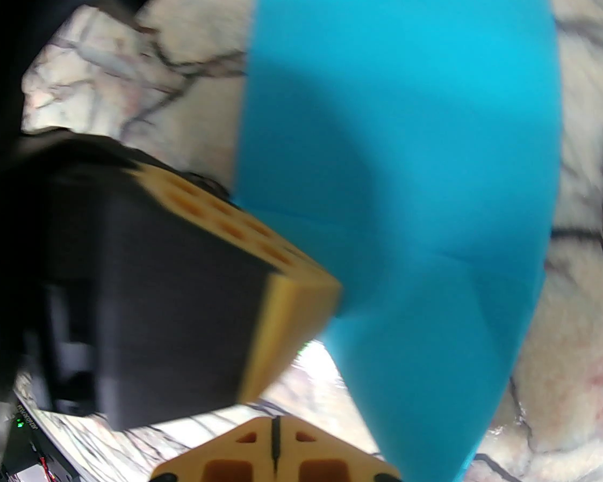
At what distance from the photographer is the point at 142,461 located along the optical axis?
0.17 metres

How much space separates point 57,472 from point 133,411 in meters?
0.35

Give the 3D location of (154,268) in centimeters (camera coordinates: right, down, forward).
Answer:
(-2.5, 0.5, 5.8)

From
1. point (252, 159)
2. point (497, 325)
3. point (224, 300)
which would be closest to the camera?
point (224, 300)

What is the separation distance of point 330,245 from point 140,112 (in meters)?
0.10

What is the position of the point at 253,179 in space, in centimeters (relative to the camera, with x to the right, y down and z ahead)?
(-1.5, -2.0, 11.5)

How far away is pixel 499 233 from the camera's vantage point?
0.280 ft

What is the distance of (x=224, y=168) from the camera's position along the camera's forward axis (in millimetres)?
120

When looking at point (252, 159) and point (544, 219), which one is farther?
point (252, 159)

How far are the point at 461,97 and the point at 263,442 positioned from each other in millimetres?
100

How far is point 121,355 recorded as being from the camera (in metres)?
0.06

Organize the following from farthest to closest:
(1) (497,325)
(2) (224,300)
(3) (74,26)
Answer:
1. (3) (74,26)
2. (1) (497,325)
3. (2) (224,300)

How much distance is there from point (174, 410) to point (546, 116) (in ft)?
0.39

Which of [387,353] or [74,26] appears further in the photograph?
[74,26]

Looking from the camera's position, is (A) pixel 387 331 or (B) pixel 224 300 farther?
(A) pixel 387 331

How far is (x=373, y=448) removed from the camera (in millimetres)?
108

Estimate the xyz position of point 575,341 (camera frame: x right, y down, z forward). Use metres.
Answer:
(0.080, 0.028, 0.077)

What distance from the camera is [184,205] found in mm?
75

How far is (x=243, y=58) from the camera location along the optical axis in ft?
0.37

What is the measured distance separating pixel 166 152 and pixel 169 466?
0.11 metres

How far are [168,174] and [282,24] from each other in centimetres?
6.4

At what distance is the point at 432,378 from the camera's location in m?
0.10

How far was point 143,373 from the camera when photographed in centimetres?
6.4
